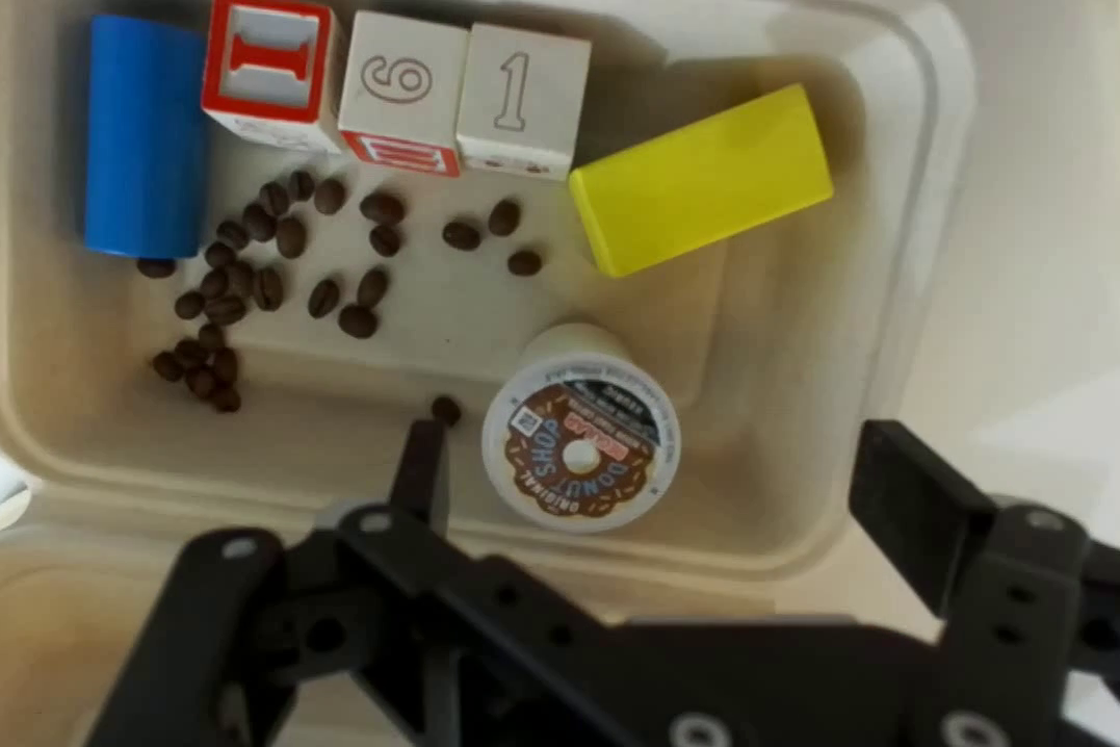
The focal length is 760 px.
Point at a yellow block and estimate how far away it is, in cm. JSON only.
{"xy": [702, 179], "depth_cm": 19.1}
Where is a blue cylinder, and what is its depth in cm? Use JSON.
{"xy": [145, 138], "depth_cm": 20.2}
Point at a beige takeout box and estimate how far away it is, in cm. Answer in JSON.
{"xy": [1, 309], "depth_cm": 20.0}
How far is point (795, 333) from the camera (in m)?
0.221
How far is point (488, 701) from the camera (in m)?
0.100
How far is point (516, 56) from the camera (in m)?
0.188
